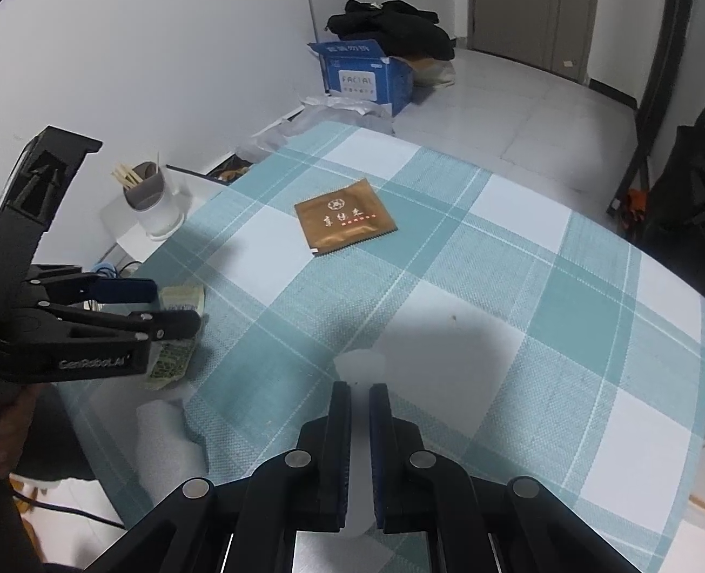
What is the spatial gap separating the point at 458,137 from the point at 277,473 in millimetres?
1235

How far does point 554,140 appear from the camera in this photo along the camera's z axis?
41.61 inches

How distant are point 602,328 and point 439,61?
60.92 inches

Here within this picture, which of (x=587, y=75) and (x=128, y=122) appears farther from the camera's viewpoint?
(x=587, y=75)

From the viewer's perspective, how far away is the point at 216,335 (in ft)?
0.677

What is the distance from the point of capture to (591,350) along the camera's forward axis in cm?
16.5

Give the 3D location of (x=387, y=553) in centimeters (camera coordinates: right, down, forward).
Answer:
(1.6, 12.9, 12.3)

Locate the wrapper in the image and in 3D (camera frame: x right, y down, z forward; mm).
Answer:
(175, 362), at (-114, 48, 189)

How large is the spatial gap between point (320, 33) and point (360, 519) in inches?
55.30

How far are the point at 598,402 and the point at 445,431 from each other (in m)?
0.096

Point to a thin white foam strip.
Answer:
[360,370]

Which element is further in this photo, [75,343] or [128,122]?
[128,122]

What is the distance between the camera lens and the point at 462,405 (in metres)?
0.163

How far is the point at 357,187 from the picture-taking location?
267 mm

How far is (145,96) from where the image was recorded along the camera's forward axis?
0.678 meters

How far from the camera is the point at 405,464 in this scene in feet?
0.241

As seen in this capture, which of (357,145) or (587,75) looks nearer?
(357,145)

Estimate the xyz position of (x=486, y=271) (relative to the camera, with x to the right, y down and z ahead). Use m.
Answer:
(0.089, -0.010, 0.208)

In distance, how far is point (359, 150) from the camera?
0.994ft
